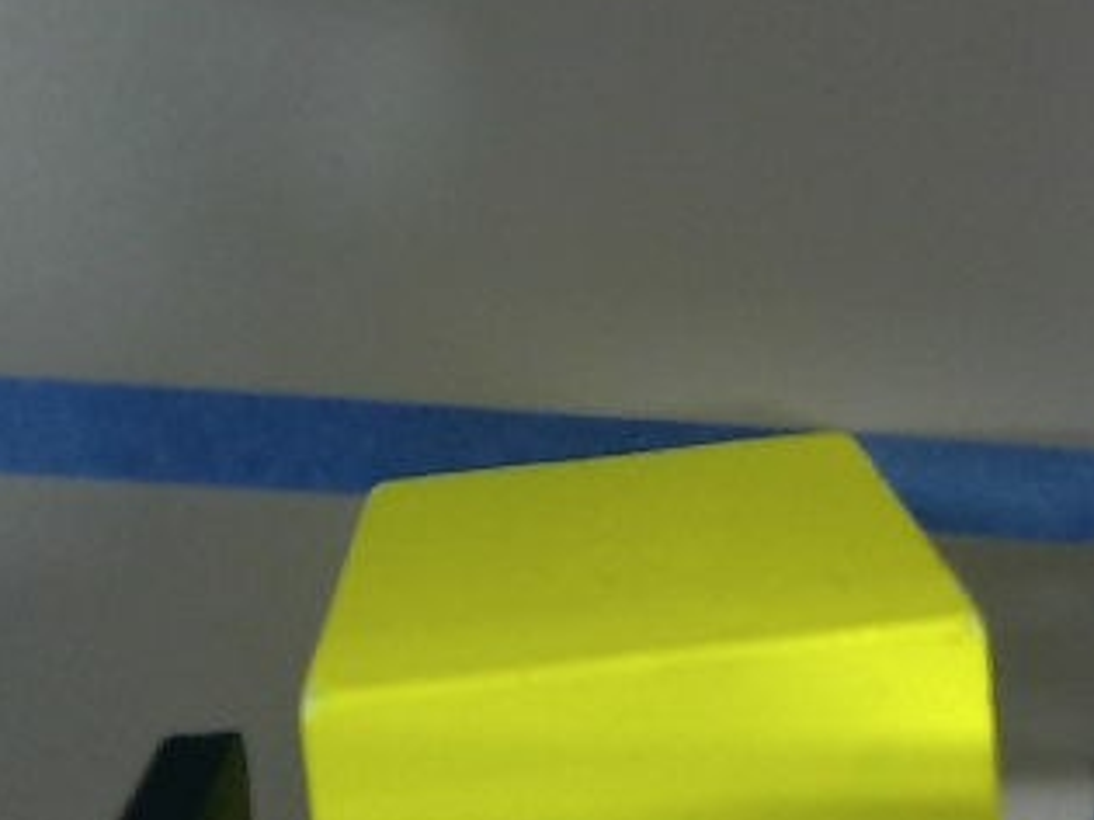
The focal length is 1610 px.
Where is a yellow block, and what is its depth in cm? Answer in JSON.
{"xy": [651, 717], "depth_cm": 11.4}
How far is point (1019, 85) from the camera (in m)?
0.16
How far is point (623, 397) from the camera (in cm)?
16.3
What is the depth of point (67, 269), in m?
0.16
